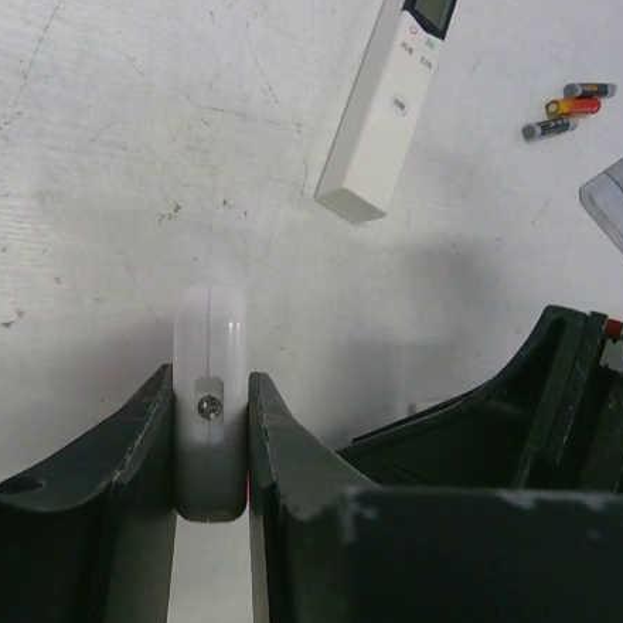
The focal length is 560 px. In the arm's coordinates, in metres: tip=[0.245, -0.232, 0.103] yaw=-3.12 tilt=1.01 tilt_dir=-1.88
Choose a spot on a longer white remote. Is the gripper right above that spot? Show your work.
Longer white remote: at (356, 187)
Where the gripper would land: (120, 366)
Gap right in the picture ≈ 0.100 m
Gap up in the picture ≈ 0.082 m
Picture right, in the arm's axes = (cos(yaw), sin(yaw)) = (cos(-3.12), sin(-3.12)) = (-1.000, -0.022)
Picture up, in the arm's axes = (-sin(yaw), cos(yaw)) = (0.022, -1.000)
Move = gap right × picture right + gap up × picture up = 0.100 × (-1.000, -0.022) + 0.082 × (0.022, -1.000) = (-0.098, -0.084) m
Goal = tip + move = (0.245, -0.232) + (-0.098, -0.084) = (0.147, -0.316) m
Distance to move = √((-0.098)² + (-0.084)²) = 0.129 m
Lined up (within 0.02 m)? 0.129 ≥ 0.02, so no
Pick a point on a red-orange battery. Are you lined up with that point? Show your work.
Red-orange battery: at (561, 106)
Where the gripper would land: (120, 366)
Gap right in the picture ≈ 0.272 m
Gap up in the picture ≈ 0.159 m
Picture right, in the arm's axes = (cos(yaw), sin(yaw)) = (cos(-3.12), sin(-3.12)) = (-1.000, -0.022)
Picture up, in the arm's axes = (-sin(yaw), cos(yaw)) = (0.022, -1.000)
Move = gap right × picture right + gap up × picture up = 0.272 × (-1.000, -0.022) + 0.159 × (0.022, -1.000) = (-0.269, -0.165) m
Goal = tip + move = (0.245, -0.232) + (-0.269, -0.165) = (-0.024, -0.397) m
Distance to move = √((-0.269)² + (-0.165)²) = 0.316 m
Lined up (within 0.02 m)? 0.316 ≥ 0.02, so no
